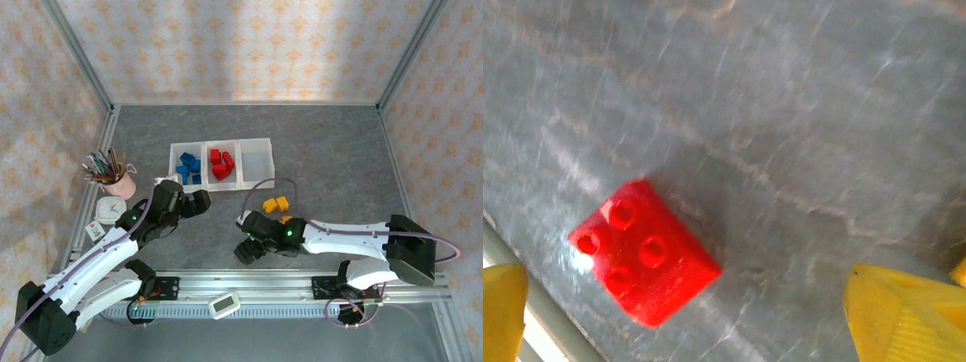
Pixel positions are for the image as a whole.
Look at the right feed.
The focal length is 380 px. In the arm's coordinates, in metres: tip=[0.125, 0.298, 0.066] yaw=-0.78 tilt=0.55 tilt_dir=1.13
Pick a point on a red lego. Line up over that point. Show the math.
Red lego: pixel (645, 253)
Going straight down, the gripper lands at: (714, 240)
Error right in the picture: about -0.021 m
Error up in the picture: about -0.001 m
Picture right, in the arm's axes = (cos(yaw), sin(yaw)) = (cos(-0.78), sin(-0.78)) = (0.711, -0.703)
Picture up, in the arm's axes = (-sin(yaw), cos(yaw)) = (0.703, 0.711)
Move = error right * picture right + error up * picture up = -0.021 * (0.711, -0.703) + (-0.001) * (0.703, 0.711) = (-0.016, 0.014) m
Target = tip + move = (0.125, 0.298) + (-0.016, 0.014) = (0.109, 0.312) m
Length of the move = sqrt((-0.016)^2 + 0.014^2) = 0.021 m
Lined up to begin with (within 0.02 m)? 0.021 >= 0.02, so no
